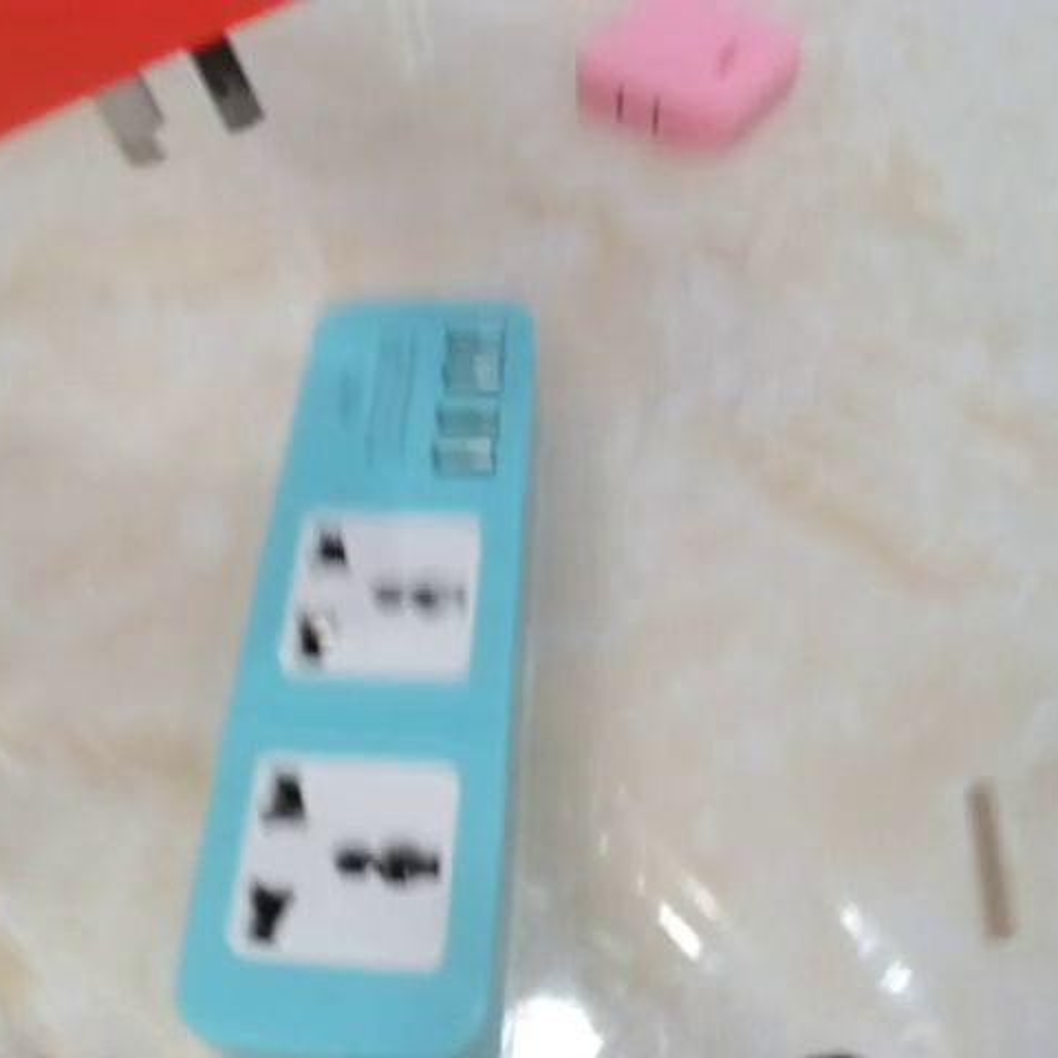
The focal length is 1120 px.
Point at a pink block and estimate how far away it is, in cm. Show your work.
Pixel: (686, 71)
Endpoints: (595, 37), (779, 100)
Span in pixels = √((779 - 595)² + (100 - 37)²) = 194 px
Real span ≈ 6.1 cm
Distance = focal length · real span / span in pixels = 1120 · 6.1 / 194 = 35.2 cm
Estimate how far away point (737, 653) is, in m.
0.224
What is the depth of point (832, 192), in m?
0.309
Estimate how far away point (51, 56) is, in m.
0.112
